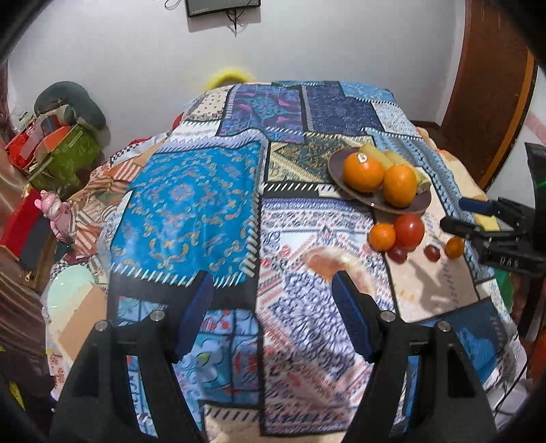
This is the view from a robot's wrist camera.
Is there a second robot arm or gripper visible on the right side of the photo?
Yes, a black one.

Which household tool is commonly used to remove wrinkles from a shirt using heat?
A clothes iron

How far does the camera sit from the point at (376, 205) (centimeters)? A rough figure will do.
It's roughly 26 cm from the lens.

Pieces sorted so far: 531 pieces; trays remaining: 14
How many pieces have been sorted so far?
So far, 531 pieces have been sorted.

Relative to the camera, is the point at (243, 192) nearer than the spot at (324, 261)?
Nope

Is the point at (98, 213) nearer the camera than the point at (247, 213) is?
Nope

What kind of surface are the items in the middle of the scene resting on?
They are resting on a patterned patchwork cloth that is mostly blue.

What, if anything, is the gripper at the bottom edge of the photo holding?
The gripper isn't holding anything; its black jaws are open and empty.

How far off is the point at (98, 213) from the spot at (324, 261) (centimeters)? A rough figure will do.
Around 66 cm.

